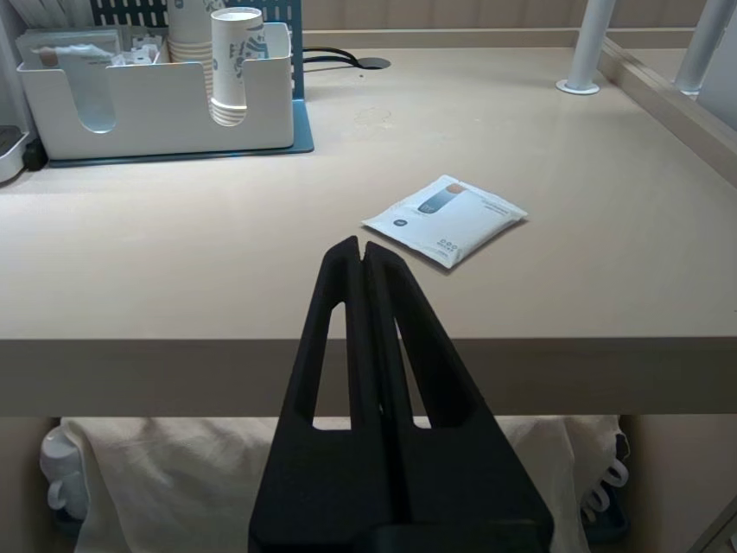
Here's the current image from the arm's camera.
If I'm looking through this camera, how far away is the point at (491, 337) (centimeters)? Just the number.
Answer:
41.3
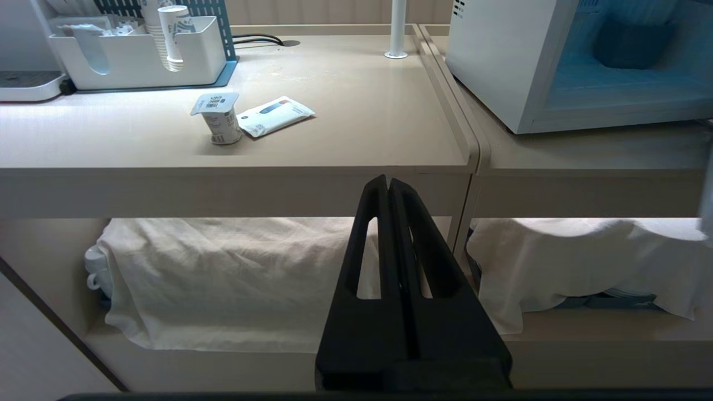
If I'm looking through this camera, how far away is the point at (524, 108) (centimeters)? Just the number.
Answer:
52.4
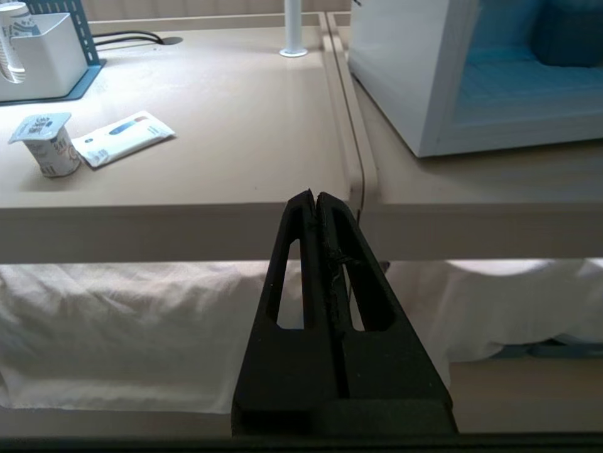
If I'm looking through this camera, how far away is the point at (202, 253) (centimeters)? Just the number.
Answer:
51.1
